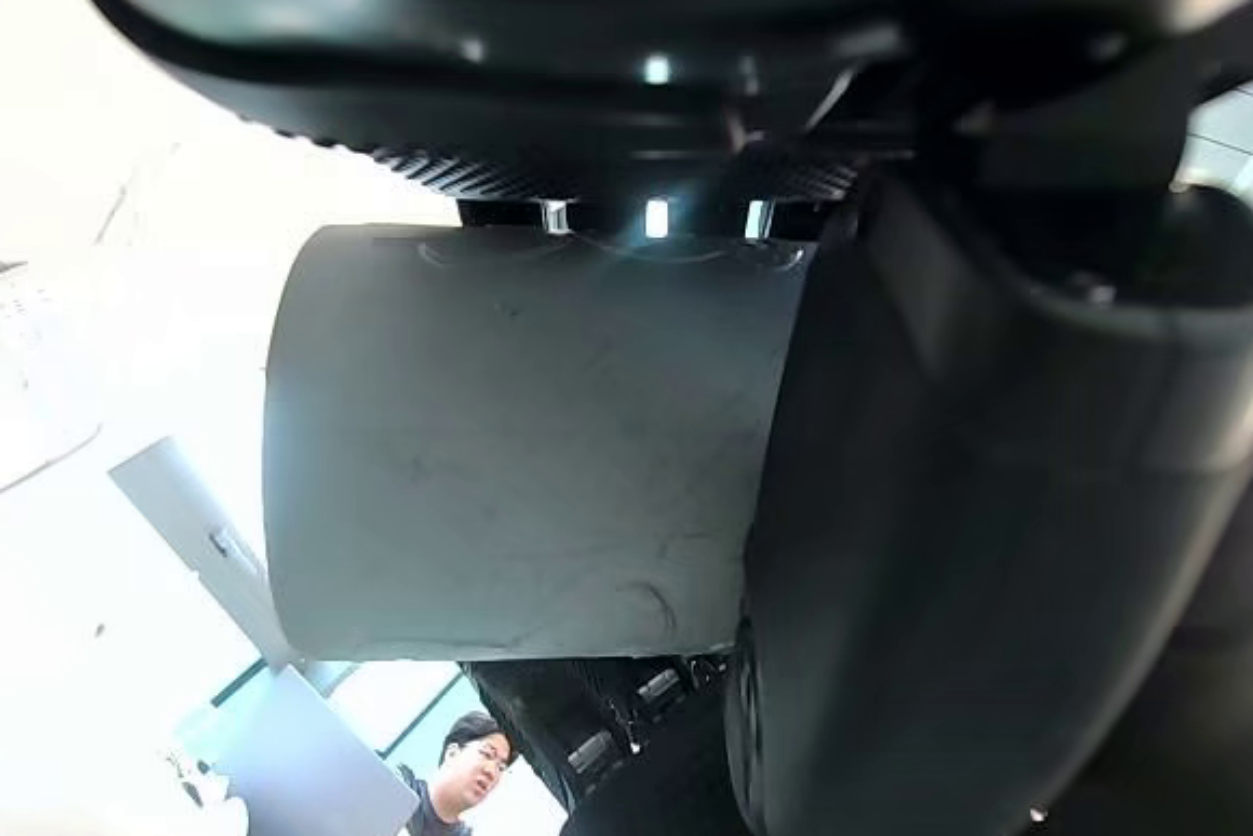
Query: teleop here, will the cup located at (532,439) fit between the pads at 0.04 m open?
Result: No.
Query: Depth to the cup located at (532,439), please.
Result: About 0.073 m from the camera.
